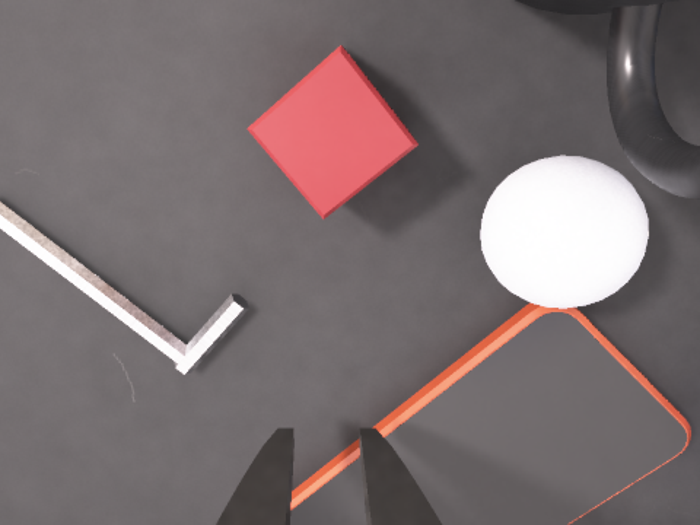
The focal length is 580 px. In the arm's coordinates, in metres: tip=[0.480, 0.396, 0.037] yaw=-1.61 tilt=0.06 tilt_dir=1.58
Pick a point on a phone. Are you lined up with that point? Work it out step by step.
Phone: at (516, 430)
Going straight down, the gripper lands at: (330, 388)
Error right in the picture: about 0.060 m
Error up in the picture: about -0.009 m
Picture right, in the arm's axes = (cos(yaw), sin(yaw)) = (cos(-1.61), sin(-1.61)) = (-0.039, -0.999)
Picture up, in the arm's axes = (-sin(yaw), cos(yaw)) = (0.999, -0.039)
Move = error right * picture right + error up * picture up = 0.060 * (-0.039, -0.999) + (-0.009) * (0.999, -0.039) = (-0.011, -0.060) m
Target = tip + move = (0.480, 0.396) + (-0.011, -0.060) = (0.469, 0.336) m
Distance to move = sqrt((-0.011)^2 + (-0.060)^2) = 0.061 m
Lined up (within 0.02 m)? 0.061 >= 0.02, so no
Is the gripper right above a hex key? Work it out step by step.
Hex key: at (114, 299)
Going straight down, the gripper lands at: (330, 388)
Error right in the picture: about -0.069 m
Error up in the picture: about 0.034 m
Picture right, in the arm's axes = (cos(yaw), sin(yaw)) = (cos(-1.61), sin(-1.61)) = (-0.039, -0.999)
Picture up, in the arm's axes = (-sin(yaw), cos(yaw)) = (0.999, -0.039)
Move = error right * picture right + error up * picture up = -0.069 * (-0.039, -0.999) + 0.034 * (0.999, -0.039) = (0.037, 0.068) m
Target = tip + move = (0.480, 0.396) + (0.037, 0.068) = (0.517, 0.464) m
Distance to move = sqrt(0.037^2 + 0.068^2) = 0.077 m
Lined up (within 0.02 m)? 0.077 >= 0.02, so no
